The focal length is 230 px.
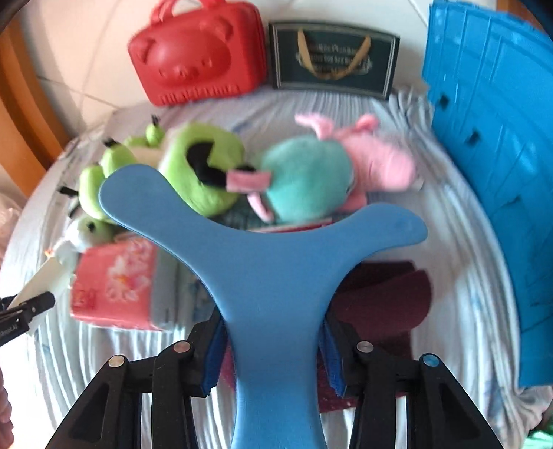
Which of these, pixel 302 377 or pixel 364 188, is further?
pixel 364 188

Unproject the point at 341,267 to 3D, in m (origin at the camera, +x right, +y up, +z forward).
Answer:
(0.033, -0.021, 0.112)

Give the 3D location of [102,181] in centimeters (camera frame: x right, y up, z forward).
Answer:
(-17.7, 4.8, 18.3)

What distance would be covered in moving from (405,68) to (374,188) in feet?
1.852

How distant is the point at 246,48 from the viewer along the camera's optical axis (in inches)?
13.45

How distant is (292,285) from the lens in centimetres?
10.5

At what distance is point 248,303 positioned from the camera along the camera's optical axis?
9.9cm

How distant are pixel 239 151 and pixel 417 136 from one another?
305mm

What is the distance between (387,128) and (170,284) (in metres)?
0.417

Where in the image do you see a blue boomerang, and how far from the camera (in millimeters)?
(263,257), 112 millimeters

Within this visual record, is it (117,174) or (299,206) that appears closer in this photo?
(117,174)

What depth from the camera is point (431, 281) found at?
20.1cm

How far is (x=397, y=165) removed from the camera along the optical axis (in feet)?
0.688

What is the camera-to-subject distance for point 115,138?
1.438ft

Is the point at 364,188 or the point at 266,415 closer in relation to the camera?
the point at 266,415

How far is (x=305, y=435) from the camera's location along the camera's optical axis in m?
0.066

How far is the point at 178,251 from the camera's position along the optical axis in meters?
0.110

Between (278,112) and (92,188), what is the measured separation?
34.8 centimetres
